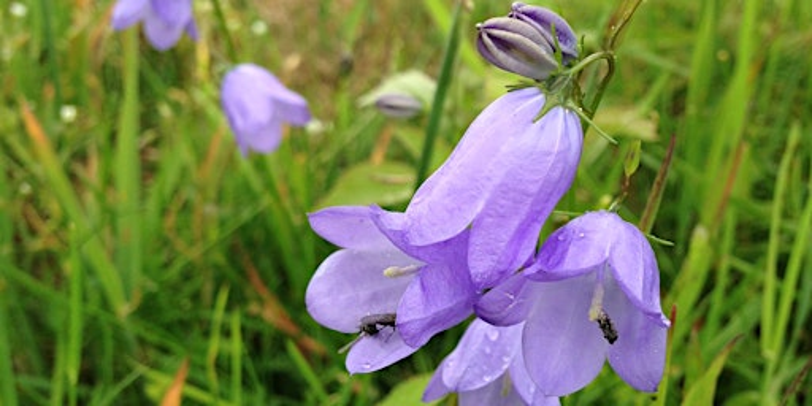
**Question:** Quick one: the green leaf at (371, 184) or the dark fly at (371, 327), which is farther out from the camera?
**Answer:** green leaf

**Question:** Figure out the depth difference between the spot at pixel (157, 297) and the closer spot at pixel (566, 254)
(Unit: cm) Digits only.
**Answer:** 11.6

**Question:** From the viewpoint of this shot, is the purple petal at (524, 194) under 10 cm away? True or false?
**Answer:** false

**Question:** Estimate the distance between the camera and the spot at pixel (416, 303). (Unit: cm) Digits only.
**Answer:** 16.1

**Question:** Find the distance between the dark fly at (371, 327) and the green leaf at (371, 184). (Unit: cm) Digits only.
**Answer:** 12.3

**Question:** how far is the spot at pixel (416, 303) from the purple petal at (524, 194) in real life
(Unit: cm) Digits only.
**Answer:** 1.7

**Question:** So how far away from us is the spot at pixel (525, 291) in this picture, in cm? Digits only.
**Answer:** 16.4

